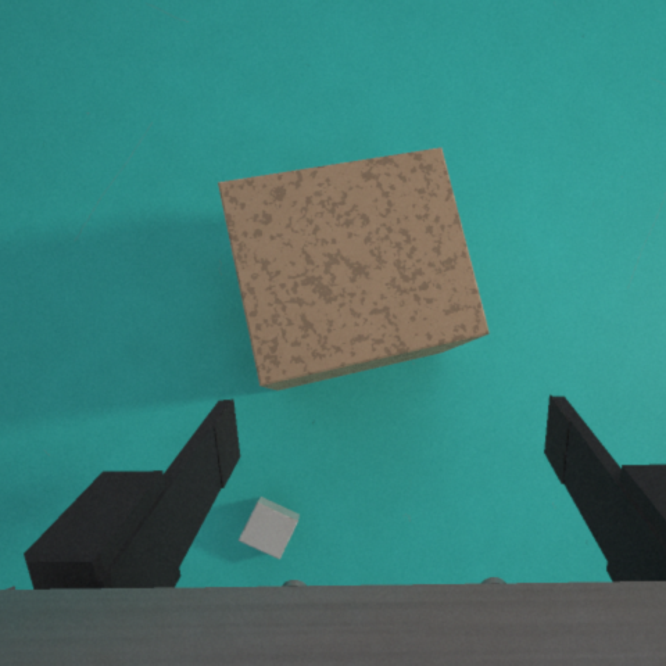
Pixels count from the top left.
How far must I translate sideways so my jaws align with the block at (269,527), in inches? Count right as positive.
-2.3

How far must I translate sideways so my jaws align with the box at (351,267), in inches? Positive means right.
-0.6

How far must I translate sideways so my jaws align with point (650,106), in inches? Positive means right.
+6.5

